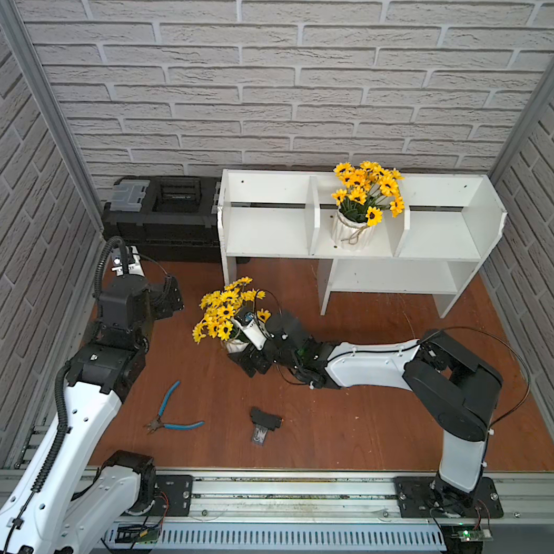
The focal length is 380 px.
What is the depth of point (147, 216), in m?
1.016
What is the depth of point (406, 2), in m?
0.785
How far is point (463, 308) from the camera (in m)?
1.046
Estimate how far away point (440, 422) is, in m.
0.512
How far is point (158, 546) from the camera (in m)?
0.708
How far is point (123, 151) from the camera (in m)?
1.088
